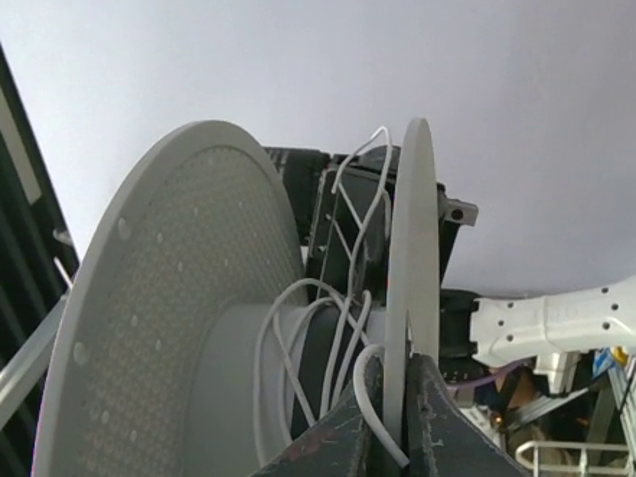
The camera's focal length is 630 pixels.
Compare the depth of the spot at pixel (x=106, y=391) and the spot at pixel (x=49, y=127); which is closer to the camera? the spot at pixel (x=106, y=391)
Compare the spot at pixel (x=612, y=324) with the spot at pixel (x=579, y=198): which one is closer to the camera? the spot at pixel (x=612, y=324)
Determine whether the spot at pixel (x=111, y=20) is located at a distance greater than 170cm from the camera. nope
